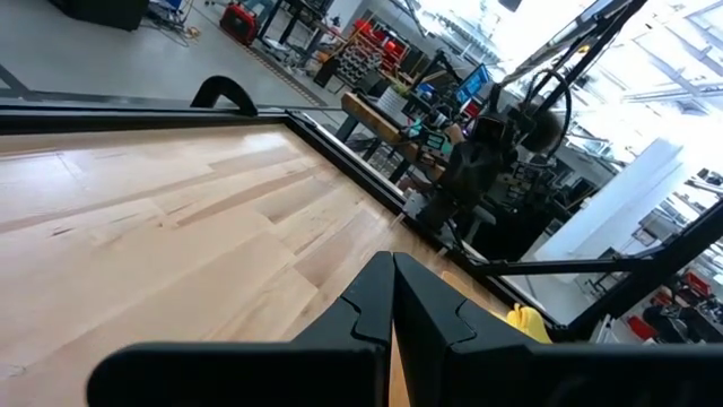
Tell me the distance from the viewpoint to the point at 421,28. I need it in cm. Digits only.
460.4
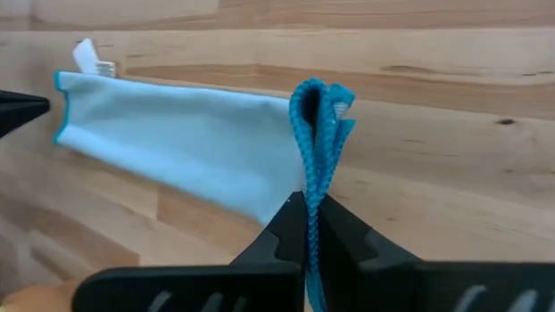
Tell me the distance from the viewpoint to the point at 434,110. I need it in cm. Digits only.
16.6
